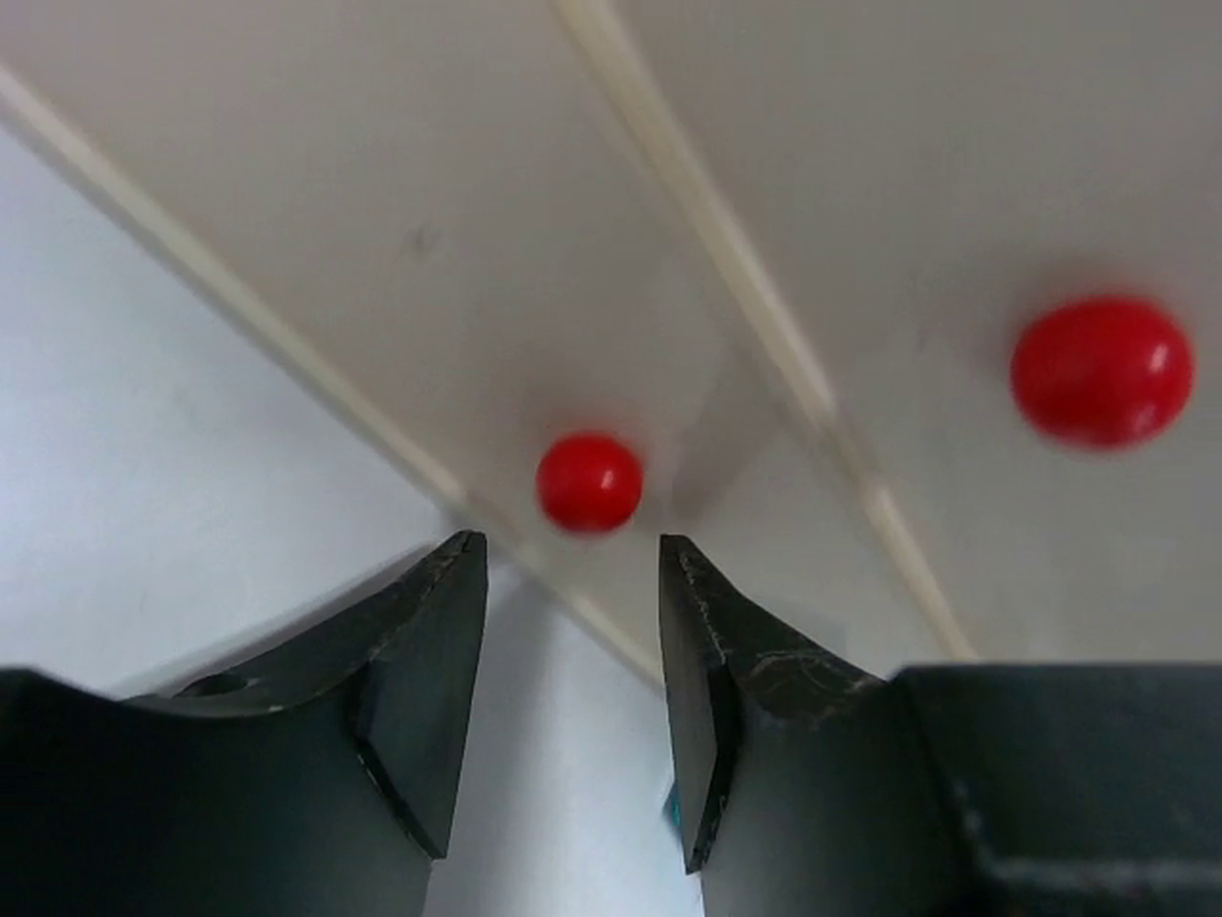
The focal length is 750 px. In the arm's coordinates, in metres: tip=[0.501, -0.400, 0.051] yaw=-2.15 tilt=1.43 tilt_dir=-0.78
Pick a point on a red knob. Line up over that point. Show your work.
Red knob: pixel (1100, 367)
Spot straight below the gripper: (569, 550)
Offset right in the picture ≈ -0.007 m (measured in the arm's xy plane; from this camera angle, the point appears right of the landing spot)
Offset up in the picture ≈ 0.005 m
Picture right, in the arm's axes = (cos(yaw), sin(yaw)) = (cos(-2.15), sin(-2.15)) = (-0.547, -0.837)
Picture up, in the arm's axes = (-sin(yaw), cos(yaw)) = (0.837, -0.547)
Move = offset right · picture right + offset up · picture up = -0.007 · (-0.547, -0.837) + 0.005 · (0.837, -0.547) = (0.008, 0.003) m
Target = tip + move = (0.501, -0.400) + (0.008, 0.003) = (0.509, -0.397) m
Length of the move = √(0.008² + 0.003²) = 0.009 m
Lined up before the move (within 0.02 m)? 0.009 < 0.02, so yes
